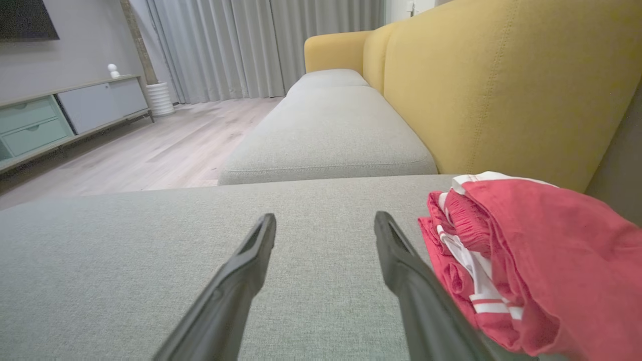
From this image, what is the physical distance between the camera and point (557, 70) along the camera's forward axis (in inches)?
16.03

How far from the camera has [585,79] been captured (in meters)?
0.408

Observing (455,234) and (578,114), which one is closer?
(455,234)

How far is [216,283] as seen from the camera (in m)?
0.071

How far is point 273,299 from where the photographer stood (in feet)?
0.740

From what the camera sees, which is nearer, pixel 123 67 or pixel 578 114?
pixel 578 114

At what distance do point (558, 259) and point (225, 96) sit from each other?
4.064 m

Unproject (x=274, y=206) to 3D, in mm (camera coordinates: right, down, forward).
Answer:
(-69, 9, 362)

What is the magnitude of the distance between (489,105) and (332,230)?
0.414 m

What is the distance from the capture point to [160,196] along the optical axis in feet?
1.419

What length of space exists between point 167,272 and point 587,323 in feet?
1.157

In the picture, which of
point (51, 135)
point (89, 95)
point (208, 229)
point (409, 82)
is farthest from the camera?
point (89, 95)

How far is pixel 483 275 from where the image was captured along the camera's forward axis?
0.217 meters

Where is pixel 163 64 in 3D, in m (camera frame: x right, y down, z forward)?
(-2.139, -1.841, 3.284)

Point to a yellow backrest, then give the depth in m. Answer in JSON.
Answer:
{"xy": [501, 91], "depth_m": 0.445}

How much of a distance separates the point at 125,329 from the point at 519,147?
0.668 meters

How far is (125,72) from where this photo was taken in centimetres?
268.2

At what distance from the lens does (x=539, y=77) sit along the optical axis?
41.7cm
